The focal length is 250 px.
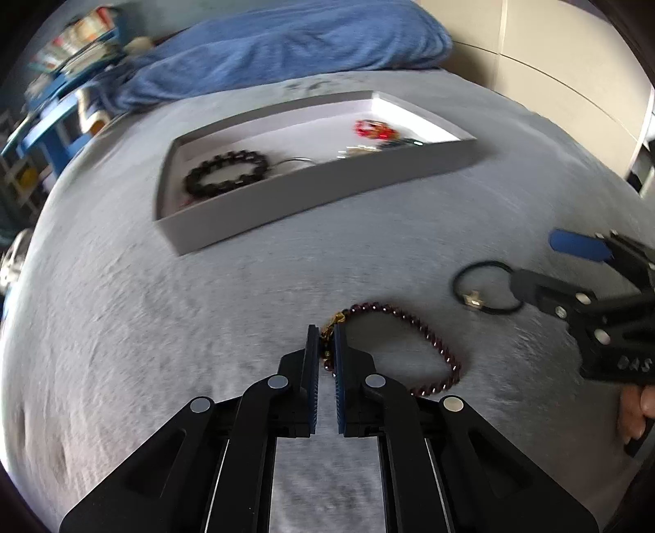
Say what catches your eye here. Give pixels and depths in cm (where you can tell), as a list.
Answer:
- grey tray (310, 189): 17.0 cm
- dark red bead bracelet (414, 323)
- black hair tie (486, 287)
- black bead bracelet (227, 172)

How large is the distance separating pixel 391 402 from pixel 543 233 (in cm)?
22.1

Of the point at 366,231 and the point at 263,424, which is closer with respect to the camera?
the point at 263,424

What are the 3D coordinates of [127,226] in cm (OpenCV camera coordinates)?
(-20.6, -4.6, 19.6)

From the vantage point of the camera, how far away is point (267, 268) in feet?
0.51

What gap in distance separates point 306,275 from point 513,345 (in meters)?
0.13

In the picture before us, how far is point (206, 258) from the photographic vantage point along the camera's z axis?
0.536ft

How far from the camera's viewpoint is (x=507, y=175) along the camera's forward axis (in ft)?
0.73

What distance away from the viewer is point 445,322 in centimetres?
12.9

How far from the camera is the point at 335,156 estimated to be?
0.24 meters

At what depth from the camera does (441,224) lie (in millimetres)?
174

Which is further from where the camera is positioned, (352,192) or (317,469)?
(352,192)

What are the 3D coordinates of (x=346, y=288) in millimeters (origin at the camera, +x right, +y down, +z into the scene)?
(11, 10, 145)

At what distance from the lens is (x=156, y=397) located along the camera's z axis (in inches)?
4.15

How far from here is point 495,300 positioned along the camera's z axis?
13.4 centimetres

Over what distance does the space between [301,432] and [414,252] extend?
129 millimetres

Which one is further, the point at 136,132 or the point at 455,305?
the point at 136,132

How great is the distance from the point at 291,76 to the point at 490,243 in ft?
2.62
